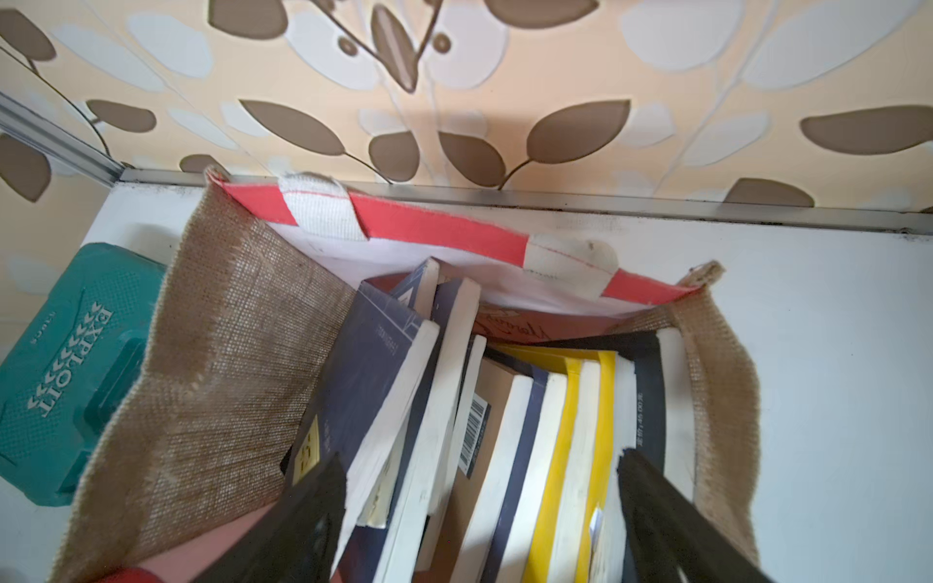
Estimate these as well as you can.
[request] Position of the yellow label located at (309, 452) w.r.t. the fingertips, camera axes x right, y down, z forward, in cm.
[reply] [-10.8, 5.1, 11.7]
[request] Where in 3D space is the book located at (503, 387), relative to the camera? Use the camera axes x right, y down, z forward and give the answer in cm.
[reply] [1.8, 5.6, 19.4]
